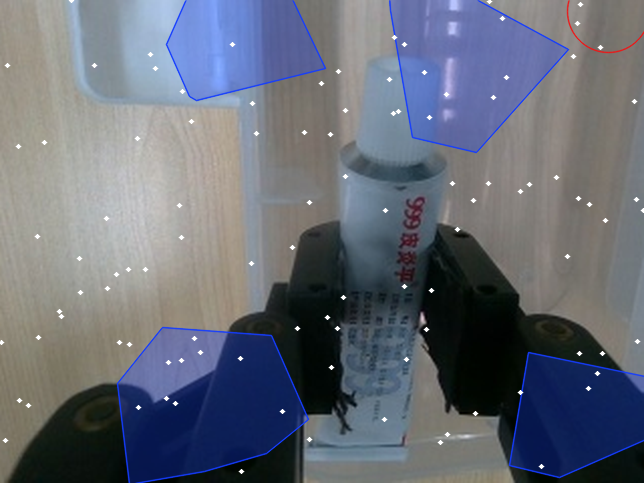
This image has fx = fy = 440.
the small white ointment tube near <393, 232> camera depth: 87mm
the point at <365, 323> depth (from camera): 95mm
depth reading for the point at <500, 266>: 250mm
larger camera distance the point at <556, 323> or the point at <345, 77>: The point at <345, 77>
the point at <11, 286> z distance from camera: 226mm
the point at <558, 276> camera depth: 255mm
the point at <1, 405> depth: 242mm
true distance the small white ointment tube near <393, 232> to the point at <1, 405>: 259mm
